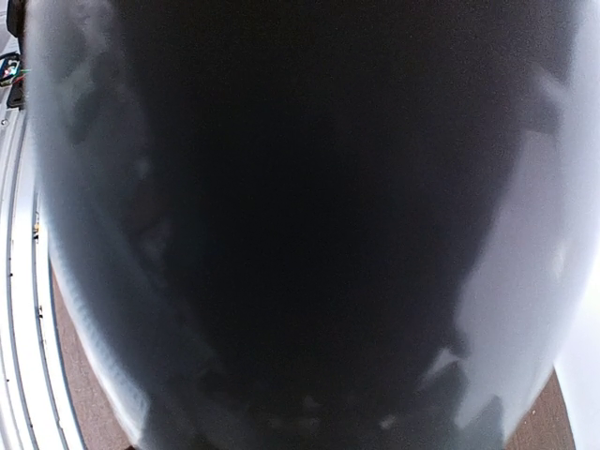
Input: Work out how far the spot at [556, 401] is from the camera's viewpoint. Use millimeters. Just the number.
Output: 408
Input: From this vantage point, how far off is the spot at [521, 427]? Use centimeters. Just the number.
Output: 35.1
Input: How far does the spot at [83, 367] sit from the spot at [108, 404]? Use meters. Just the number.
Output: 0.037
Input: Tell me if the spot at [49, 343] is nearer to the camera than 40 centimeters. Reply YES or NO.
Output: YES.
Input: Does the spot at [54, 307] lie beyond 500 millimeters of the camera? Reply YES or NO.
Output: NO.
